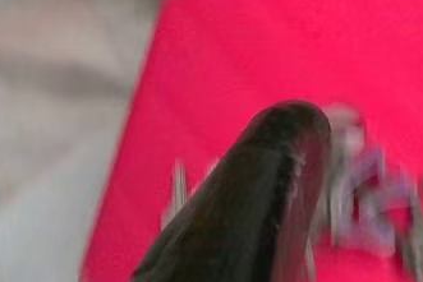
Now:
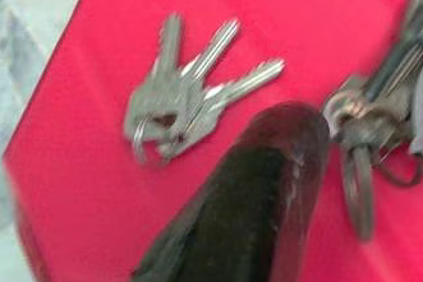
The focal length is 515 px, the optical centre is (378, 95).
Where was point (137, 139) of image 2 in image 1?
hidden
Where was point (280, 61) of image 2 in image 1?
hidden
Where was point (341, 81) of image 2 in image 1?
hidden
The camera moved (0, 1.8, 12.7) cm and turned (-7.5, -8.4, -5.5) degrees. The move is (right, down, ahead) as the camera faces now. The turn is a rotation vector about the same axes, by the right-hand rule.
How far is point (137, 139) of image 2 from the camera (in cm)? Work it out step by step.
In image 1: hidden, so can't triangulate
Depth ≈ 15.7 cm
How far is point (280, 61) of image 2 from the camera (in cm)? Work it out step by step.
In image 1: hidden, so can't triangulate
Depth ≈ 17.0 cm
